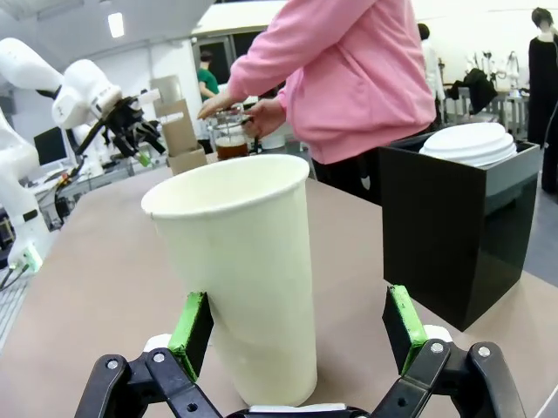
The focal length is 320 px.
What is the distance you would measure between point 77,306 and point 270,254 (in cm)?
37.0

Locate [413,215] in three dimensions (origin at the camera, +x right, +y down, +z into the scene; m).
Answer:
(0.114, 0.000, 0.253)

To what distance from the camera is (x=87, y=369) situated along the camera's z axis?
9.84 inches

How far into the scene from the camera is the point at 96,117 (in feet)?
2.34

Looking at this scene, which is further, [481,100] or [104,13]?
[481,100]

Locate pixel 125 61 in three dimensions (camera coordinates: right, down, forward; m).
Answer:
(-3.075, -3.080, 5.303)

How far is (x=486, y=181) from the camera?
0.582 feet

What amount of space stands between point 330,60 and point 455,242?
513 mm

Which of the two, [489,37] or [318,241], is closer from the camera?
[318,241]

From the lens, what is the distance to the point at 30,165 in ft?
2.55

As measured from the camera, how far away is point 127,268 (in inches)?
17.25

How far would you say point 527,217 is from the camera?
0.23 meters

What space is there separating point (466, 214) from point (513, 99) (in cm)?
483.1

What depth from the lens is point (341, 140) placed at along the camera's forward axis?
0.65m

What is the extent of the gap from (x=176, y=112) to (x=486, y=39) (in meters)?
6.68

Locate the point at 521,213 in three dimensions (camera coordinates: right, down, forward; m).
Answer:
(0.213, -0.001, 0.221)

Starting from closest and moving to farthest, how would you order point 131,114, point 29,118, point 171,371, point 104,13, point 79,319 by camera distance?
point 171,371, point 79,319, point 131,114, point 104,13, point 29,118

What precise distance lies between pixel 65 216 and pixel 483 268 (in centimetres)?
259.1

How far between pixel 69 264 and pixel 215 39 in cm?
666.7

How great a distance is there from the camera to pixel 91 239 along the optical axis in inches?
22.81

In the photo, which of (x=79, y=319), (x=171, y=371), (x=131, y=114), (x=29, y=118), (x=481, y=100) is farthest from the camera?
(x=29, y=118)

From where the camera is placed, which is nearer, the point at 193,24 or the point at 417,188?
the point at 417,188

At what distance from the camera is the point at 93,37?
390.3cm
